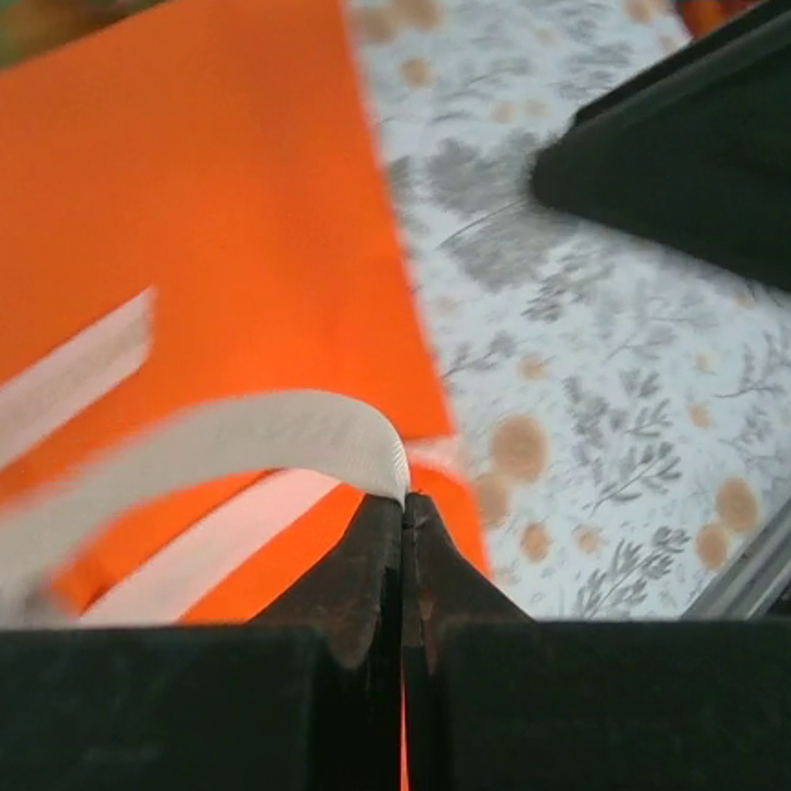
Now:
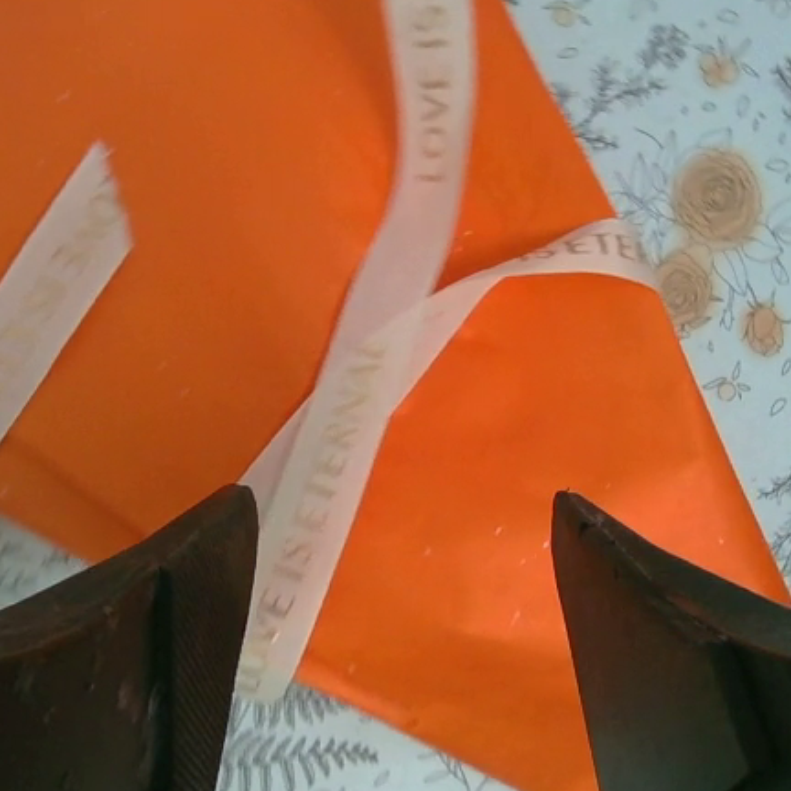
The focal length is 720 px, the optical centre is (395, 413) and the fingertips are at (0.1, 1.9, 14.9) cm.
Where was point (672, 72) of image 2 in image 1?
[504, 361]
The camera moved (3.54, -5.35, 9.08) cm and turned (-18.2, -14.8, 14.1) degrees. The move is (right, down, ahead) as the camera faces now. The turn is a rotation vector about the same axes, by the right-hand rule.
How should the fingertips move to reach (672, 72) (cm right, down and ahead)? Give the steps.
Same point in image 1: (504, 361)
Lens distortion: small, but the point shifts too little to triangulate reliably
Depth by eye ≈ 28.2 cm
Right of the camera ≈ 11.0 cm
Down from the camera ≈ -13.5 cm
Offset = (right, down, depth) - fingertips = (11.0, -13.5, 28.2) - (0.1, 1.9, 14.9) = (10.9, -15.4, 13.3) cm
Between the fingers? no
